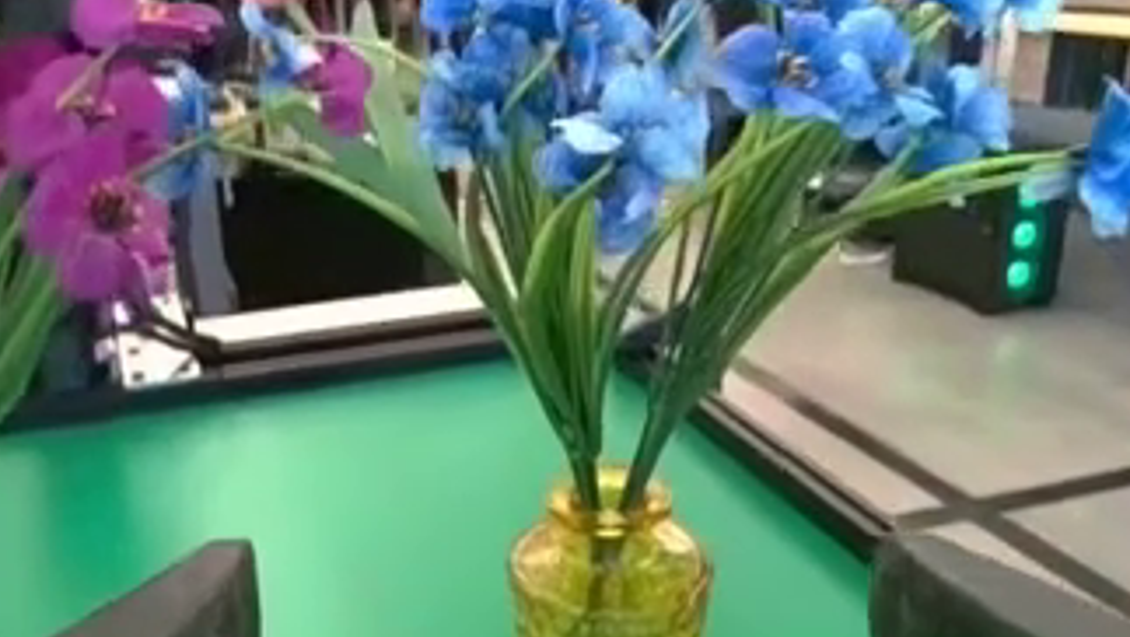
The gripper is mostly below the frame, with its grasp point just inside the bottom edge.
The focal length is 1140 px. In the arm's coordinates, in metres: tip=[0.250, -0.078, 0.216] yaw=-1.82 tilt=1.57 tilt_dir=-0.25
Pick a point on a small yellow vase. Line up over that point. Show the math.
Small yellow vase: pixel (606, 621)
Going straight down, the gripper lands: below the picture
Error right in the picture ≈ 0.042 m
Error up in the picture ≈ 0.241 m
Picture right, in the arm's axes = (cos(yaw), sin(yaw)) = (cos(-1.82), sin(-1.82)) = (-0.247, -0.969)
Picture up, in the arm's axes = (-sin(yaw), cos(yaw)) = (0.969, -0.247)
Move = error right × picture right + error up × picture up = 0.042 × (-0.247, -0.969) + 0.241 × (0.969, -0.247) = (0.223, -0.100) m
Target = tip + move = (0.250, -0.078) + (0.223, -0.100) = (0.473, -0.178) m
Length of the move = √(0.223² + (-0.100)²) = 0.244 m
Lined up already (within 0.02 m)? 0.244 ≥ 0.02, so no
